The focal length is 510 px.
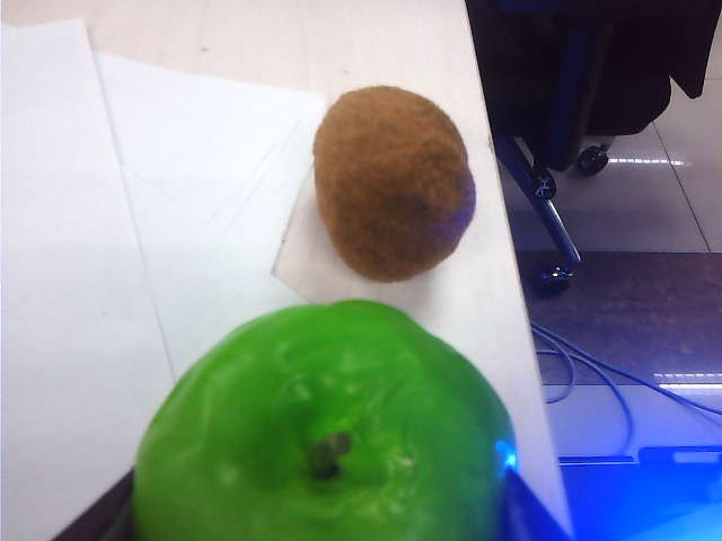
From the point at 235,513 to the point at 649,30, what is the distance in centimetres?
81.5

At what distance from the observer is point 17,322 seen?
0.17m

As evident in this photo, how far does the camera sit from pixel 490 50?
0.69 meters

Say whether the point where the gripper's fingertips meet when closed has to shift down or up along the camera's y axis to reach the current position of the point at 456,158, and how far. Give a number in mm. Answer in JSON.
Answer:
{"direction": "up", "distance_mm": 72}

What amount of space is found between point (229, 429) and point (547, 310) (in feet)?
3.39

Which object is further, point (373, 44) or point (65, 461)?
point (373, 44)

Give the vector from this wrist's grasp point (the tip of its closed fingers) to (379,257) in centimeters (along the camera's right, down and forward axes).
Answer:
(1.2, -4.2, 6.5)

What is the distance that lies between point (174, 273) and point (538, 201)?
906 millimetres

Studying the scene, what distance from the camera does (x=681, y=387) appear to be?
969mm

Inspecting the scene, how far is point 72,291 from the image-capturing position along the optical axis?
0.579ft

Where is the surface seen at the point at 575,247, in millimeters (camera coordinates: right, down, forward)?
(449, -53, 1125)

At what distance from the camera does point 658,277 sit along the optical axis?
1.09 m

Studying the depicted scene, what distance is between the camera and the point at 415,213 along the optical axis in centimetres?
14.9

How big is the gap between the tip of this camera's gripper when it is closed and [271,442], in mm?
21

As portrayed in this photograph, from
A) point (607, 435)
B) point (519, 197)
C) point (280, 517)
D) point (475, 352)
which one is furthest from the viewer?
point (519, 197)

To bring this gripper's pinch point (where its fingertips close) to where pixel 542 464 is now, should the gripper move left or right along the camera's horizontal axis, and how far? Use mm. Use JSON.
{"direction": "right", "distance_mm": 62}

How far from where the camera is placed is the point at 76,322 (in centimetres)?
17.1

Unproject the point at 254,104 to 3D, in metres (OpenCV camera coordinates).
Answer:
(-0.052, -0.075, 0.230)

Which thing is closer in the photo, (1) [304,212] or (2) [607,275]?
(1) [304,212]

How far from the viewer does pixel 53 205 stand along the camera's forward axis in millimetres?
194

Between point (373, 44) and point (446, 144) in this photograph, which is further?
point (373, 44)

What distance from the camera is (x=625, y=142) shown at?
1.30 m

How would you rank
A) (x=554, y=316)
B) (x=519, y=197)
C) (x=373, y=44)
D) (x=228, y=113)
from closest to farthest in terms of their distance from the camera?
(x=228, y=113) < (x=373, y=44) < (x=554, y=316) < (x=519, y=197)

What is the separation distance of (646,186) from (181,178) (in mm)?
1275

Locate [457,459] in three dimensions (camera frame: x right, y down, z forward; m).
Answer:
(0.014, 0.030, 0.083)

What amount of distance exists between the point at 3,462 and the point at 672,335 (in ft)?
3.69

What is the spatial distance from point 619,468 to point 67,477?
0.91 m
